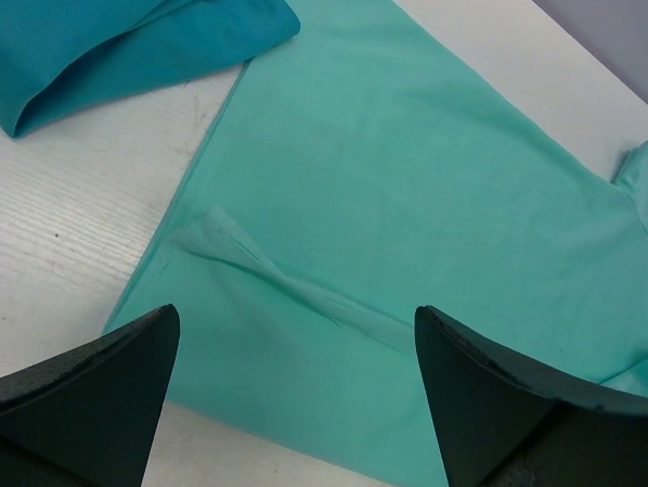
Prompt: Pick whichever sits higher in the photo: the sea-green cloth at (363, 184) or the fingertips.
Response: the sea-green cloth at (363, 184)

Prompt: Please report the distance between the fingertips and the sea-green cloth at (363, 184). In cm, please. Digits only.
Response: 18.2

